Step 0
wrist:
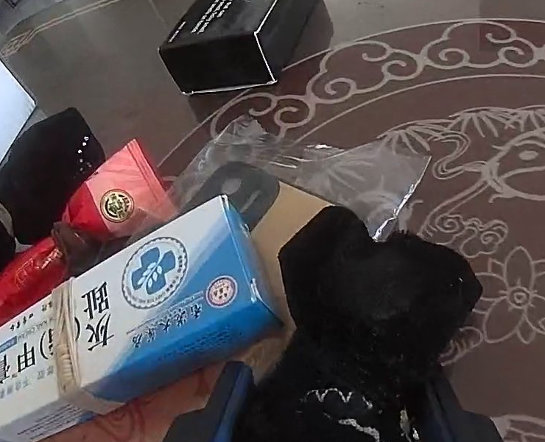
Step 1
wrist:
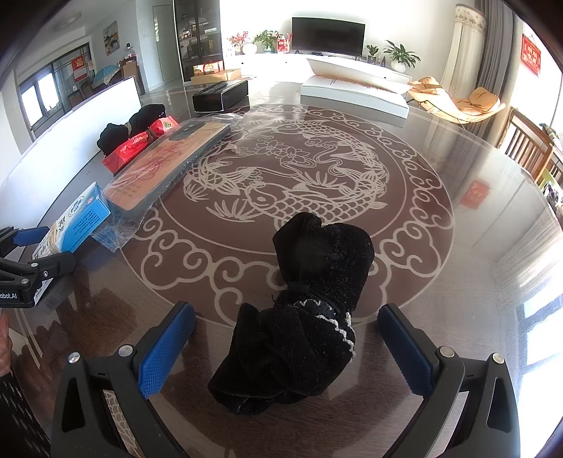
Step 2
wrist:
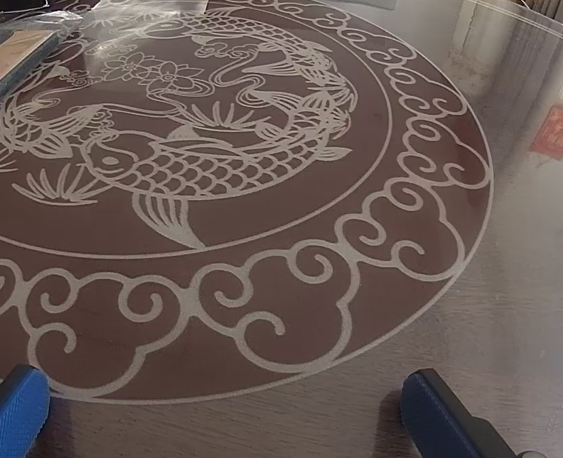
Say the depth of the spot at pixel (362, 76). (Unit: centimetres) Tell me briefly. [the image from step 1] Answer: I'd say 31.8cm.
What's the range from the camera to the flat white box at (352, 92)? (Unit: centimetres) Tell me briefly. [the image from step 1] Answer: It's 31.2cm away.
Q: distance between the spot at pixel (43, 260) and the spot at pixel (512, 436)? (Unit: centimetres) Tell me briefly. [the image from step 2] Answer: Looks like 17.3cm.
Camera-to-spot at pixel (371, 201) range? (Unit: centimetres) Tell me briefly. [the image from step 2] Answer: 16.6cm.
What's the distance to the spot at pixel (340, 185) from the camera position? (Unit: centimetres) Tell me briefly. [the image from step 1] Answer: I'd say 18.0cm.
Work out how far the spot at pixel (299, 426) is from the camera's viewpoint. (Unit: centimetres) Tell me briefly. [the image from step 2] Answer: Around 10.8cm.
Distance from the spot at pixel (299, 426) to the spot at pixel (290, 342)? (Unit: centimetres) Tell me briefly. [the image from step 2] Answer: 2.6cm
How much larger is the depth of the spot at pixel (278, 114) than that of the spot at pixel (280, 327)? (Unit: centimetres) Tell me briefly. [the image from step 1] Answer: The spot at pixel (278, 114) is 20.3cm farther back.
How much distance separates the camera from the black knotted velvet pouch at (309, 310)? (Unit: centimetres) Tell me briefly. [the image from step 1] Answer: 8.5cm.
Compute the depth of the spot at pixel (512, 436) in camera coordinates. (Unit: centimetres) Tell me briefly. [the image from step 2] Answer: Maybe 11.0cm.
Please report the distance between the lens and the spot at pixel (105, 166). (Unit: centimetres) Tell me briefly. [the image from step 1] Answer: About 18.9cm from the camera.
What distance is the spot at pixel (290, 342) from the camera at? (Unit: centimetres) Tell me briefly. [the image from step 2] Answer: I'd estimate 12.4cm.
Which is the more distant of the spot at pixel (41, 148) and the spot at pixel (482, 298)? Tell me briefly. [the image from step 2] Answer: The spot at pixel (41, 148) is the farther one.
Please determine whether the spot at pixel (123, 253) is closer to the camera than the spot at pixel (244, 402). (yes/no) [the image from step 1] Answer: No
